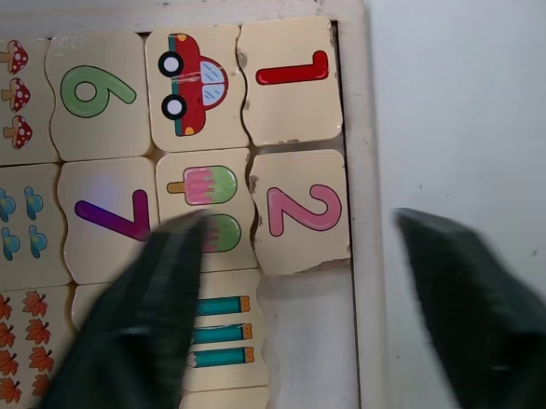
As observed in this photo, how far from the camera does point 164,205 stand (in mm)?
107

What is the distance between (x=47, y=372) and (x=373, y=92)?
0.130 metres

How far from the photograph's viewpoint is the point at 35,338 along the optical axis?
0.109 metres

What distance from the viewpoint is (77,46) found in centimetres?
10.4

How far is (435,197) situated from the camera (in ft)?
0.385

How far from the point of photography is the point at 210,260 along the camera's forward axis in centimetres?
10.9

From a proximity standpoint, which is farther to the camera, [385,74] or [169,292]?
[385,74]

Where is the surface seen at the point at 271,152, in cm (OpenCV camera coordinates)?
(-0.1, -1.5, 10.8)

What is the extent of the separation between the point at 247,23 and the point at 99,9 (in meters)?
0.044

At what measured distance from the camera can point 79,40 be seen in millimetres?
104

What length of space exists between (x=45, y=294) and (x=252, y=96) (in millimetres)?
85

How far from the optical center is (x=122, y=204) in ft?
0.349

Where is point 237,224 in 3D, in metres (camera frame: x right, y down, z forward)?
(-0.011, 0.006, 0.109)

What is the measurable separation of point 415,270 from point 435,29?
0.075m

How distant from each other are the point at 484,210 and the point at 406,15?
0.218 ft

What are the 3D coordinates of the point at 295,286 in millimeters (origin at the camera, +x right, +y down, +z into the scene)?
(7, 25, 113)

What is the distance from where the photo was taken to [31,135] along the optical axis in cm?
10.5

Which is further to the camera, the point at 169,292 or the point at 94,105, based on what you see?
the point at 94,105

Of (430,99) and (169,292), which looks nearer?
(169,292)

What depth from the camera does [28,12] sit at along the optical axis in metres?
0.104

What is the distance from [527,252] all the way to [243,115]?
10.2 centimetres
